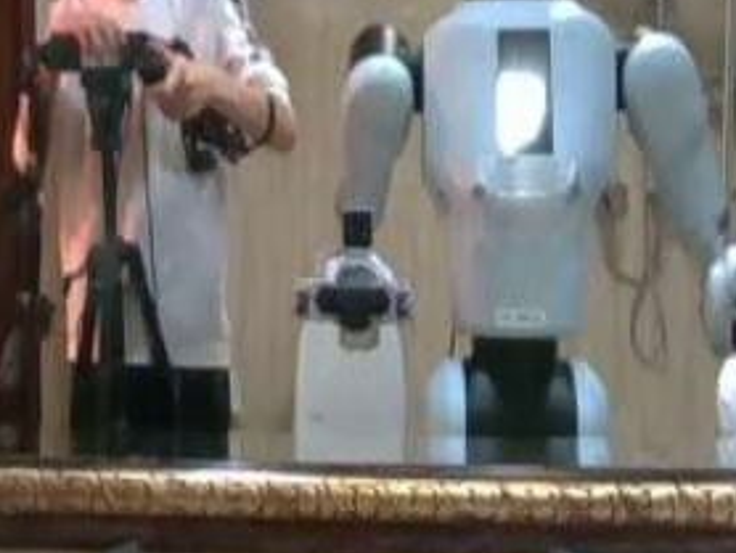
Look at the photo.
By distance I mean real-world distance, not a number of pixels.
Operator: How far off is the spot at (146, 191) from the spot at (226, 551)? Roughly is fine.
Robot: 1075 millimeters.
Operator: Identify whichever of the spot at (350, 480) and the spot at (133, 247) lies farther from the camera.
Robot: The spot at (133, 247).
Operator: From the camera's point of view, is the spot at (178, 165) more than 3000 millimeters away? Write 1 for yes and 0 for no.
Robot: 0
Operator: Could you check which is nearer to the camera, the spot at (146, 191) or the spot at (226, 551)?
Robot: The spot at (226, 551).
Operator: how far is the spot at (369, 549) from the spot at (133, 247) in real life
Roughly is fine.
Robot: 1103 millimeters.
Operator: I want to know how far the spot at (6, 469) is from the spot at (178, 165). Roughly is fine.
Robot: 1048 millimeters.
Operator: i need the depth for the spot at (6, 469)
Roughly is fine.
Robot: 561 millimeters.
